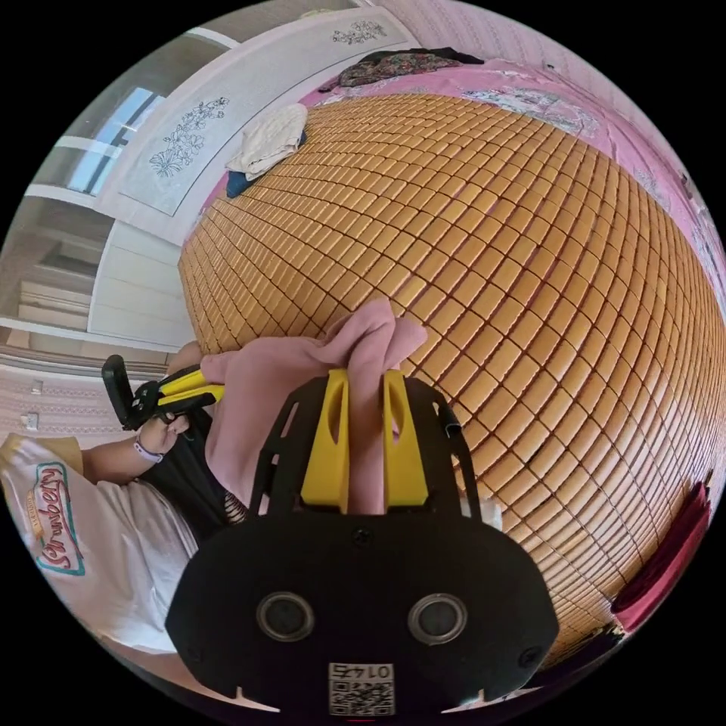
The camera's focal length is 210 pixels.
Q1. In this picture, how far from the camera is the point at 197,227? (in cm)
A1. 55.4 cm

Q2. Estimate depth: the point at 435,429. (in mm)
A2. 80 mm

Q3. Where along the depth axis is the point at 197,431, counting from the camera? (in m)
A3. 0.325 m

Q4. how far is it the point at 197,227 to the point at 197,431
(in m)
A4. 0.786 m

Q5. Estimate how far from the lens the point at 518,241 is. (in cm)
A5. 17.0 cm

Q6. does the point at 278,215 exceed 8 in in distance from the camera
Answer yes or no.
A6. Yes

